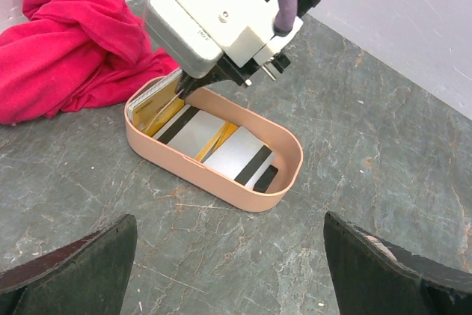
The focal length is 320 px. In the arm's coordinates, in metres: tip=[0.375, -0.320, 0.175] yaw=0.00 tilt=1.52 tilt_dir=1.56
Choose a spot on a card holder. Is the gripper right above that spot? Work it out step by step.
Card holder: at (253, 201)
Spot straight below the gripper: (193, 313)
Gap right in the picture ≈ 0.049 m
Gap up in the picture ≈ 0.099 m
Picture right, in the arm's axes = (cos(yaw), sin(yaw)) = (cos(0.00), sin(0.00)) = (1.000, 0.000)
Picture up, in the arm's axes = (-sin(yaw), cos(yaw)) = (0.000, 1.000)
Move = gap right · picture right + gap up · picture up = 0.049 · (1.000, 0.000) + 0.099 · (0.000, 1.000) = (0.049, 0.099) m
Goal = tip + move = (0.375, -0.320) + (0.049, 0.099) = (0.424, -0.221) m
Distance to move = √(0.049² + 0.099²) = 0.110 m
Lined up (within 0.02 m)? 0.110 ≥ 0.02, so no
